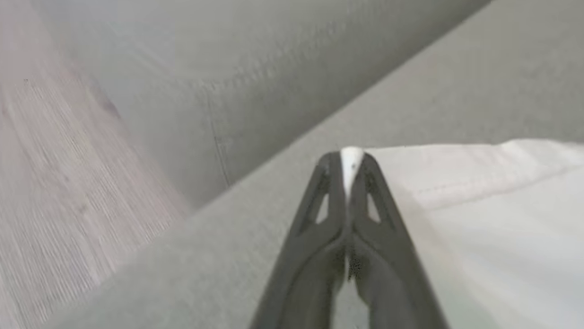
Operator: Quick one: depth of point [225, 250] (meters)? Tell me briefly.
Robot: The range from the camera to point [225, 250] is 0.223 meters.
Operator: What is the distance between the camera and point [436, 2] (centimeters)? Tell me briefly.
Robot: From the lens, point [436, 2] is about 36.9 centimeters away.
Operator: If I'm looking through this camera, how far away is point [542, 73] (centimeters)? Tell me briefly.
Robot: Point [542, 73] has a depth from the camera of 23.2 centimeters.
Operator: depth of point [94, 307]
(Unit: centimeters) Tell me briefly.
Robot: Measured from the camera, point [94, 307] is 22.6 centimeters away.
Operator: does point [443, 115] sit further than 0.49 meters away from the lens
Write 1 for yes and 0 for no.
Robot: 0
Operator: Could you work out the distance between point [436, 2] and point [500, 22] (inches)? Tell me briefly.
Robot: The direct distance between point [436, 2] and point [500, 22] works out to 4.3 inches.
